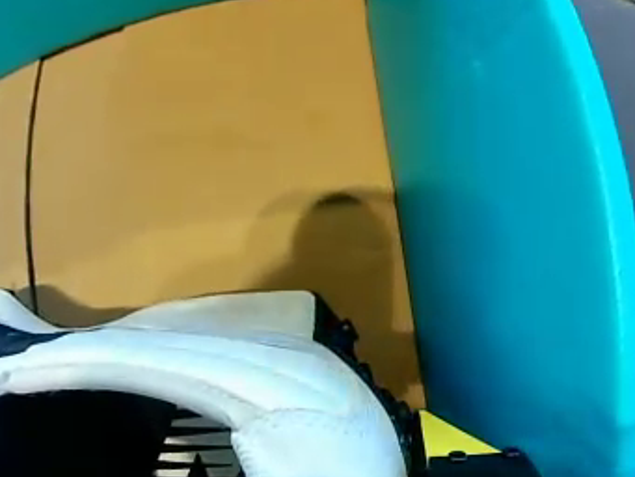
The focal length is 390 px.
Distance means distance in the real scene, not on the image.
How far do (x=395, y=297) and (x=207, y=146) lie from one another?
0.395ft

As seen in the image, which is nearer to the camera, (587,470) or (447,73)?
(587,470)

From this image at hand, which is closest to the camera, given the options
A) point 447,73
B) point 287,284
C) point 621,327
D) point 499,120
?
point 621,327

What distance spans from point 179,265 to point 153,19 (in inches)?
5.86

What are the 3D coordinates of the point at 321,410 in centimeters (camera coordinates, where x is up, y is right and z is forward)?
(-3.4, 0.0, 7.3)

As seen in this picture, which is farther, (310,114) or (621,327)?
(310,114)

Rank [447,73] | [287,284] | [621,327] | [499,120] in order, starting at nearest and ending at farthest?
[621,327] → [499,120] → [447,73] → [287,284]

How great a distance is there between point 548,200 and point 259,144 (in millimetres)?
147

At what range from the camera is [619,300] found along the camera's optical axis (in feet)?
0.18

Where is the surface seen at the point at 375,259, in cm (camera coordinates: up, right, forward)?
(-1.0, 2.8, 18.7)

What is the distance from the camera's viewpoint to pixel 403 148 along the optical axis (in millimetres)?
168

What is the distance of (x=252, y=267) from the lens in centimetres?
18.5

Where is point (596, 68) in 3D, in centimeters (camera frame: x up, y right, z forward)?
(3.6, 5.2, 5.7)

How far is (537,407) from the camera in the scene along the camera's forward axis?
8.2cm

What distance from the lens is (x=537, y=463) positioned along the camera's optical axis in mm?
81

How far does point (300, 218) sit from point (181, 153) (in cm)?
7.1

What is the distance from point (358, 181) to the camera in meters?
0.19

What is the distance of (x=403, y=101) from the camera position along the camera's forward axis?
160mm

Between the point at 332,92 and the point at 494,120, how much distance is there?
12.0cm

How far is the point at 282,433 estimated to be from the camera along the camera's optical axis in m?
0.07

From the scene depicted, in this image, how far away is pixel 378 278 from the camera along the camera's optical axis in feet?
0.61

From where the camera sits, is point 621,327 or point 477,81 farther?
point 477,81

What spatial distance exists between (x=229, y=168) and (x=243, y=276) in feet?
0.17
